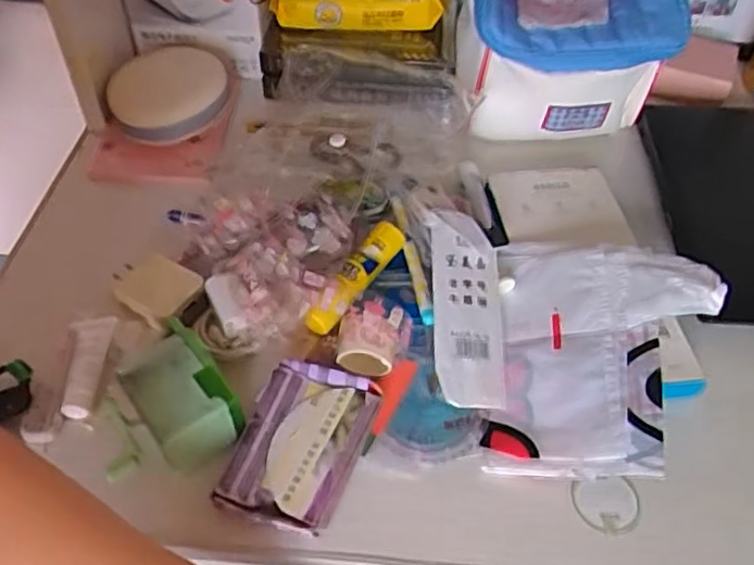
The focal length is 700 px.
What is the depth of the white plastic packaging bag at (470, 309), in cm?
48.3
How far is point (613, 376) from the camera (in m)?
0.450
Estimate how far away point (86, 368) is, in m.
0.463
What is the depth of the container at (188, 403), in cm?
43.5
